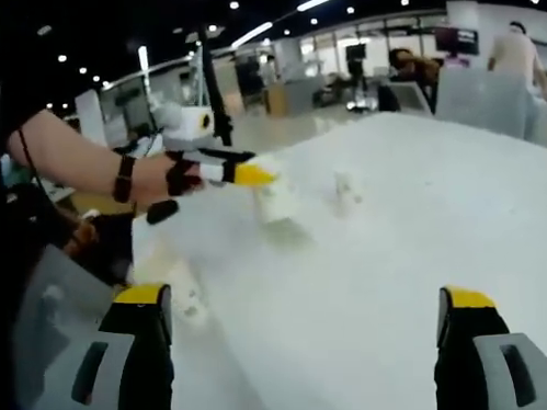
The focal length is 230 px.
Tell me if point column 400, row 169 is beyond 40 centimetres from the camera. (Y/N) Y.
What's the length of the vector from point column 400, row 169 to point column 478, row 78? A rough figure will do. Tell me briefly. approx 70 centimetres
Guess how far point column 138, row 189 is from the lens. A rough figure will do. Tell me briefly. Roughly 31 centimetres.
So how far is point column 338, row 32 from point column 316, row 110? A rough figure will do. Tell me briefly. roughly 238 centimetres
Estimate depth: point column 316, row 110. A rough figure will do. Tell me briefly. Around 529 centimetres.
Between point column 264, row 185 and point column 478, row 78, which is nearer the lens? Tell me briefly. point column 264, row 185
Find the distance between point column 338, row 32 and the camera. A rough figure will do. Tell me briefly. 474 centimetres, roughly.
